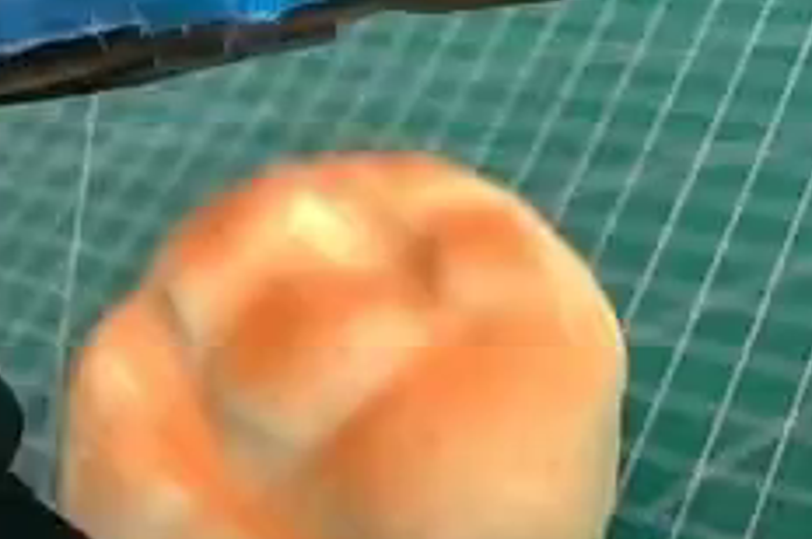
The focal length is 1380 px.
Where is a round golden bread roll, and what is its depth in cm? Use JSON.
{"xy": [341, 418], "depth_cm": 16.6}
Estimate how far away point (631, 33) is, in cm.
25.7
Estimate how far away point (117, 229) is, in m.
0.261
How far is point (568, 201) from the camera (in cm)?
23.6
